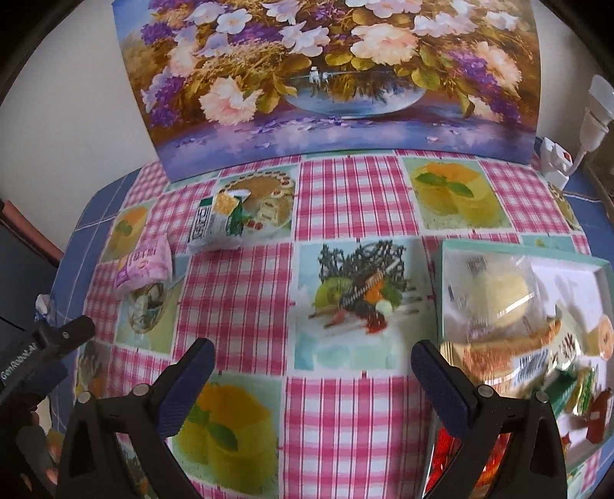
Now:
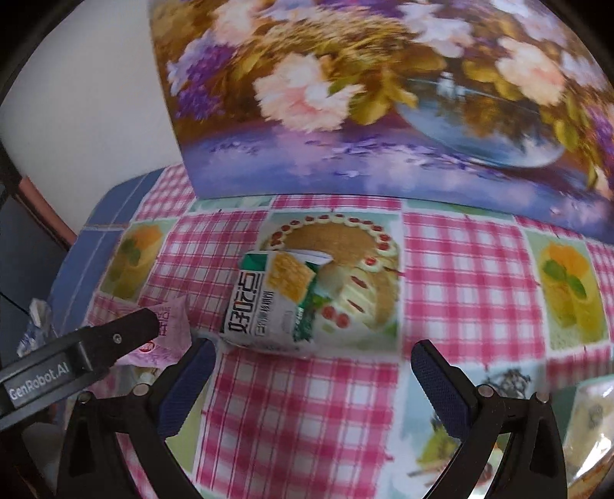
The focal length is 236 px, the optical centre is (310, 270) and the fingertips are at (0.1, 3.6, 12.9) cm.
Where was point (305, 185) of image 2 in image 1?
[238, 158]
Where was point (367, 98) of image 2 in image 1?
[265, 97]
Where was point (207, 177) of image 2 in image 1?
[176, 165]
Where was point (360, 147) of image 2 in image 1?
[267, 127]
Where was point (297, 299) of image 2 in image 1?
[228, 214]
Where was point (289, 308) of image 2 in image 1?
[224, 219]
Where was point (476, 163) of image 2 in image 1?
[347, 119]
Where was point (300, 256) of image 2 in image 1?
[231, 193]
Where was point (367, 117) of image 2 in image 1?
[268, 108]
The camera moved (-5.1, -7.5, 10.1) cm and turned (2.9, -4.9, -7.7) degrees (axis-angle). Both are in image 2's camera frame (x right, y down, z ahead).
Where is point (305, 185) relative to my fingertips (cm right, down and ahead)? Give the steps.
Match in image 1: (238, 158)
Lens distortion: too large to triangulate
Estimated depth ≈ 21.7 cm
Right of the camera ≈ -0.5 cm
Down from the camera ≈ -8.1 cm
Offset = (right, down, depth) - fingertips = (-0.5, -8.1, 21.7) - (0.1, 3.6, 12.9) = (-0.6, -11.7, 8.8) cm
Between the fingers? no
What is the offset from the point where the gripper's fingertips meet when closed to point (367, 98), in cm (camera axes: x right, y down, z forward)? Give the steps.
Match in image 1: (265, 97)
Lens distortion: too large to triangulate
Estimated depth ≈ 14.4 cm
Right of the camera ≈ 4.4 cm
Down from the camera ≈ -13.4 cm
Offset = (right, down, depth) - fingertips = (4.4, -13.4, 14.4) - (0.1, 3.6, 12.9) = (4.3, -17.0, 1.5) cm
Between the fingers? no
